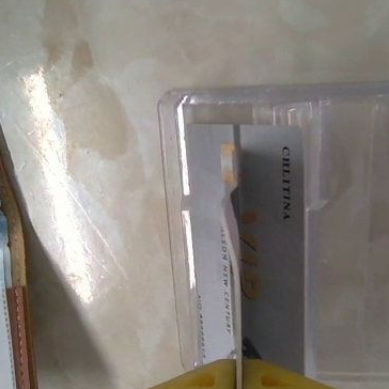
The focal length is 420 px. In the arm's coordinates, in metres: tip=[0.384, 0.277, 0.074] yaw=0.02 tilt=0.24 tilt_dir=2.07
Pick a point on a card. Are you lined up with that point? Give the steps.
Card: pixel (269, 249)
Going straight down, the gripper lands at: (250, 323)
Offset right in the picture ≈ 0.004 m
Offset up in the picture ≈ 0.024 m
Picture right, in the arm's axes = (cos(yaw), sin(yaw)) = (cos(0.02), sin(0.02)) = (1.000, 0.020)
Picture up, in the arm's axes = (-sin(yaw), cos(yaw)) = (-0.020, 1.000)
Move = offset right * picture right + offset up * picture up = 0.004 * (1.000, 0.020) + 0.024 * (-0.020, 1.000) = (0.004, 0.024) m
Goal = tip + move = (0.384, 0.277) + (0.004, 0.024) = (0.388, 0.301) m
Distance to move = sqrt(0.004^2 + 0.024^2) = 0.024 m
Lined up (within 0.02 m)? 0.024 >= 0.02, so no
